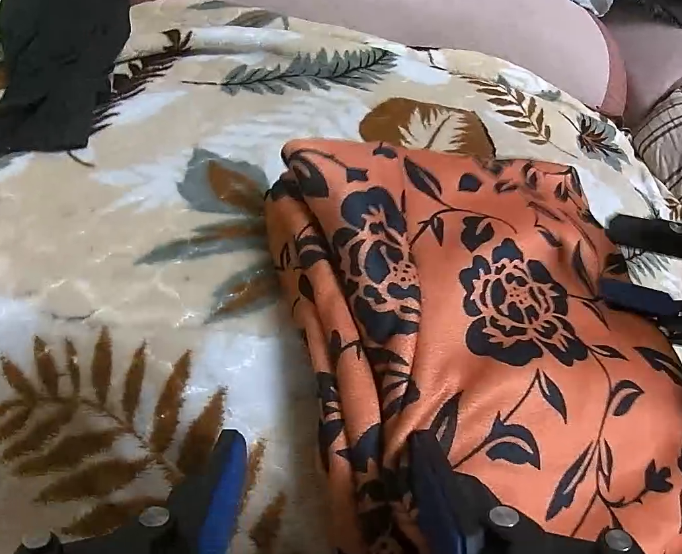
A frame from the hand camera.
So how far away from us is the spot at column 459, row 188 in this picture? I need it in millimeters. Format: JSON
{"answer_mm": 196}
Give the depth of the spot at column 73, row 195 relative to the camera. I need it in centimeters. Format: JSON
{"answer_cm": 19.9}
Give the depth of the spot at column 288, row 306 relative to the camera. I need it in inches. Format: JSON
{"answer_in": 7.2}
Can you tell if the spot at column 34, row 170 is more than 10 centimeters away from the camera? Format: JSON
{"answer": true}
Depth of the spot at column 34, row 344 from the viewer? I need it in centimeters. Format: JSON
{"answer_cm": 13.8}
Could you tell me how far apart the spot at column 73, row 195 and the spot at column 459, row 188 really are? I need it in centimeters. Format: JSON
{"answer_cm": 21.5}
